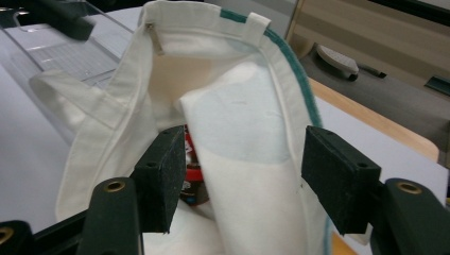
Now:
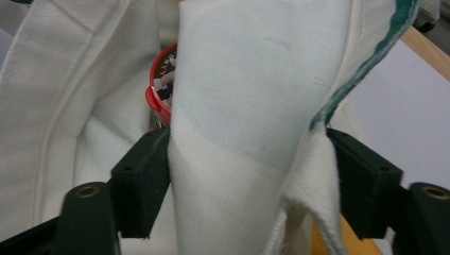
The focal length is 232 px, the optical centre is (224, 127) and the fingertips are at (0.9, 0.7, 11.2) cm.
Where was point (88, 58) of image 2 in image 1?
[111, 144]
